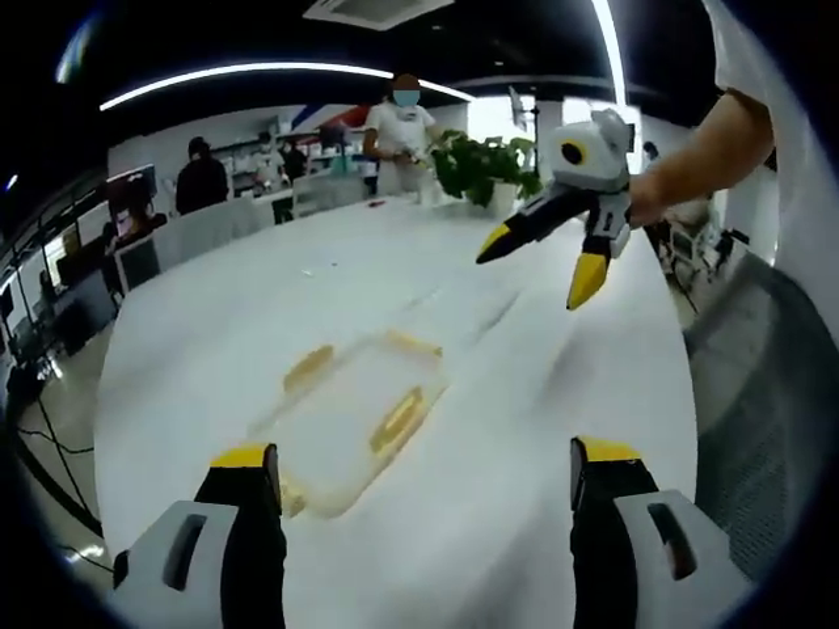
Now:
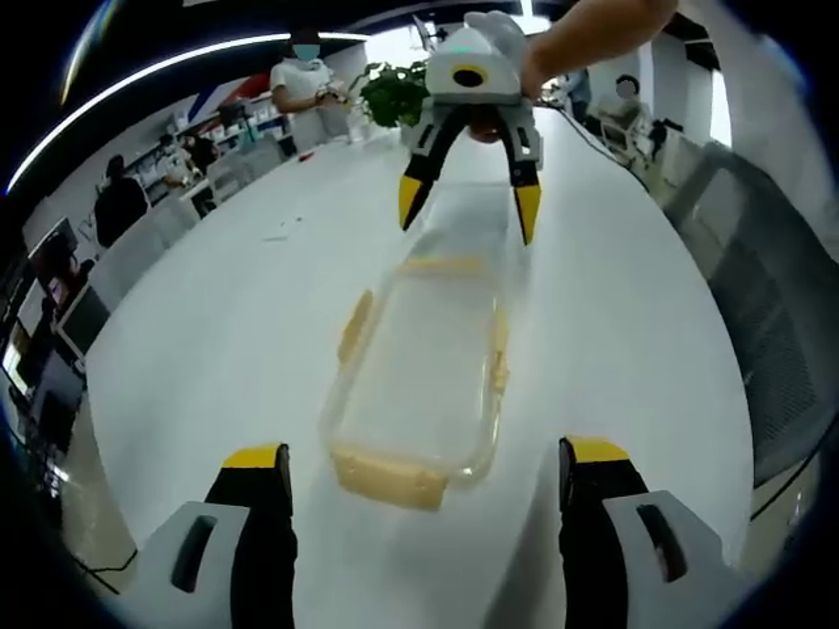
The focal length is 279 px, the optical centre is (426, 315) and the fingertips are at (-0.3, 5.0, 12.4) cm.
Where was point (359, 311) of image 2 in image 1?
[315, 357]
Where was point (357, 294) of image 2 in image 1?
[320, 344]
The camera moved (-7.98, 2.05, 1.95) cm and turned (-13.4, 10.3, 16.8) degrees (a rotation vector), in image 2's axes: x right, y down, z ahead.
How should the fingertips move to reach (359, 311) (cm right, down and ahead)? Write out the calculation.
In image 1: (315, 357)
Lens distortion: too large to triangulate
Estimated depth ≈ 18.8 cm
Right of the camera = (x - centre x) × depth / focal length = (359 - 426) × 18.8 / 279 = -4.5 cm
Down from the camera = (y - centre y) × depth / focal length = (311 - 315) × 18.8 / 279 = -0.3 cm
Offset = (right, down, depth) - fingertips = (-4.5, -0.3, 18.8) - (-0.3, 5.0, 12.4) = (-4.2, -5.3, 6.4) cm
Is that point where the fingertips would close? no
